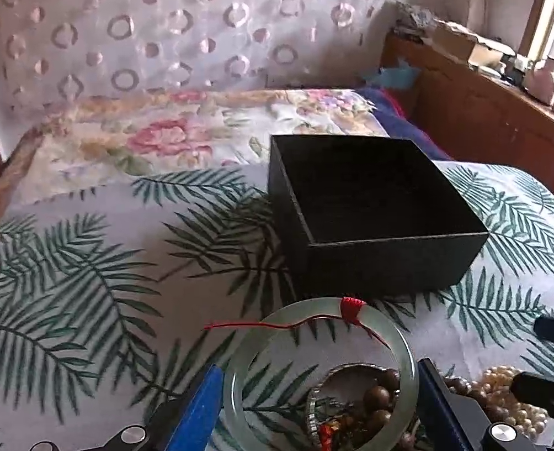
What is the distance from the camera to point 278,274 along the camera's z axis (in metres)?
0.231

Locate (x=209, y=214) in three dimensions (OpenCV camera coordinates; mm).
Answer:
(-55, -10, 275)

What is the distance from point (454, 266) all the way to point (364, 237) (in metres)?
0.073

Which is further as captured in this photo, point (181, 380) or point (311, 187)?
point (311, 187)

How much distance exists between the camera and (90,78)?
1.620 m

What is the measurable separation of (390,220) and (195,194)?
0.169 meters

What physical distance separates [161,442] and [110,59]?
2.054 m

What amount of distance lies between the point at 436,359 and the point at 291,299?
10.2 centimetres

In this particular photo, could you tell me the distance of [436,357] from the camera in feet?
0.610

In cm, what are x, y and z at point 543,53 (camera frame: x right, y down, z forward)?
(144.1, -108.0, 131.0)

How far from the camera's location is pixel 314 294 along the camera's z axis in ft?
0.654

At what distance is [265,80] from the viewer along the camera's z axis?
6.536ft

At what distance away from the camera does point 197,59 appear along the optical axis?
5.820 feet

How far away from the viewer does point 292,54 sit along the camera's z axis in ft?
6.210

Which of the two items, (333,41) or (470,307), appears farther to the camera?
(333,41)

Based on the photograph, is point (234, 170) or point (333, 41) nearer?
point (234, 170)

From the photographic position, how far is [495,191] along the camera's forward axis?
0.346m
